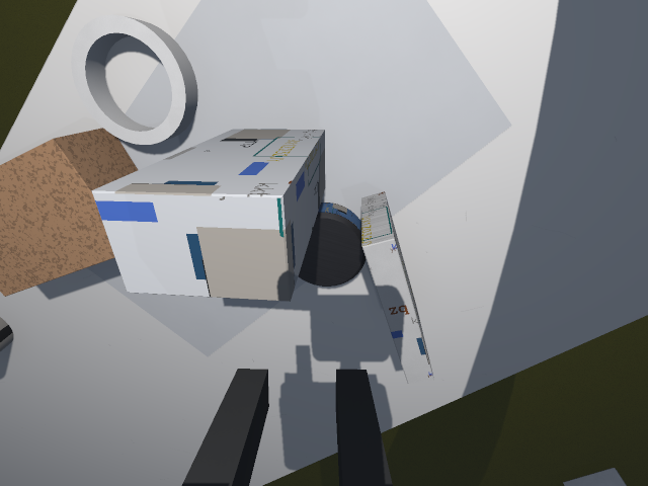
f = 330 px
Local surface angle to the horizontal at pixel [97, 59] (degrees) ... 90
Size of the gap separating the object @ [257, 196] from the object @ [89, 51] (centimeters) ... 3.8
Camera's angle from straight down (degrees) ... 28
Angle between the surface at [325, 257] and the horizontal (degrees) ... 0
